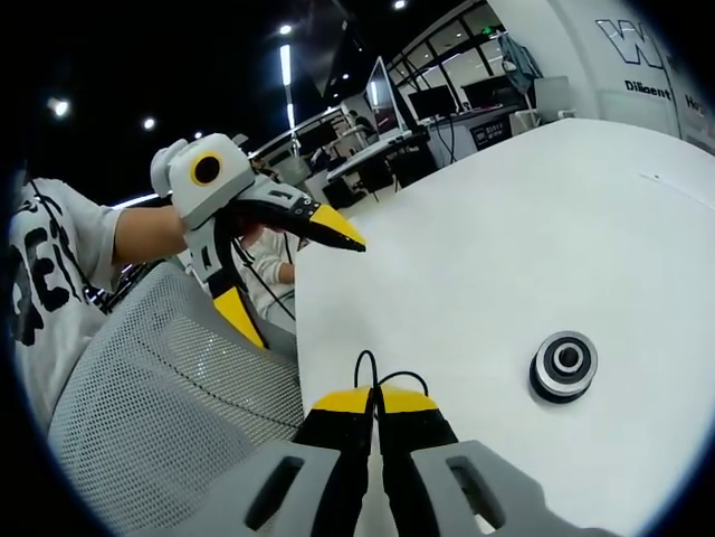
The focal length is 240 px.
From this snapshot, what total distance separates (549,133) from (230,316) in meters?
0.84

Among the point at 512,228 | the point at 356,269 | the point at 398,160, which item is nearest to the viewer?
the point at 512,228

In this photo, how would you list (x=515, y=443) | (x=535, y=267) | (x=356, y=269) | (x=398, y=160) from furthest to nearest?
(x=398, y=160) → (x=356, y=269) → (x=535, y=267) → (x=515, y=443)

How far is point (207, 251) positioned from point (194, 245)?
0.062 feet

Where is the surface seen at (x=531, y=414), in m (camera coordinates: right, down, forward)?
(0.092, 0.079, 0.093)

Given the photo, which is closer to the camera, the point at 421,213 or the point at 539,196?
the point at 539,196

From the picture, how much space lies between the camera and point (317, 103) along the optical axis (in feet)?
13.38

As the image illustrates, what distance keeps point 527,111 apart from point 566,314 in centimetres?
235.5

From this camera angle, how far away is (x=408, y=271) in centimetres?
26.4

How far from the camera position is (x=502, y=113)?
4.941 ft

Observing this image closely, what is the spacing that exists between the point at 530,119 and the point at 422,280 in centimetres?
232.3

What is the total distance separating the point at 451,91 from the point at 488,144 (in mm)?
2417

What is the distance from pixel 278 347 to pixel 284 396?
68mm

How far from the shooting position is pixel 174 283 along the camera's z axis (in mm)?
193

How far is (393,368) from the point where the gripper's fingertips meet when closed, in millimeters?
49

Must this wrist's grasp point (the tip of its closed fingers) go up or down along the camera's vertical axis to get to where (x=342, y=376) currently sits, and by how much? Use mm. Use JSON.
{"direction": "down", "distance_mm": 24}

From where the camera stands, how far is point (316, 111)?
4391 millimetres

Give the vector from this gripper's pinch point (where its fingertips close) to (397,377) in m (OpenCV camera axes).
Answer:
(0.017, 0.013, 0.037)

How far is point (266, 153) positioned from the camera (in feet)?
14.79

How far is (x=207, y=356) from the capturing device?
17.4 centimetres

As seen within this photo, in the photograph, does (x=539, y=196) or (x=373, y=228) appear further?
(x=373, y=228)

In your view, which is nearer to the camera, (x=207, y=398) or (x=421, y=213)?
(x=207, y=398)

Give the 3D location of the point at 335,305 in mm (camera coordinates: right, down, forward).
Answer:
(-40, 36, 278)

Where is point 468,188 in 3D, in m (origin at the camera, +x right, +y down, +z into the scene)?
(0.175, -0.153, 0.372)

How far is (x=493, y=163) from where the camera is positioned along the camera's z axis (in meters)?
0.42

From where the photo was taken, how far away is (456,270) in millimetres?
226

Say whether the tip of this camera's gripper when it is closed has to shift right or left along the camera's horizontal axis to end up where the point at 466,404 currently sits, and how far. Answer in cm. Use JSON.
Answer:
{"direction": "right", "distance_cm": 5.6}
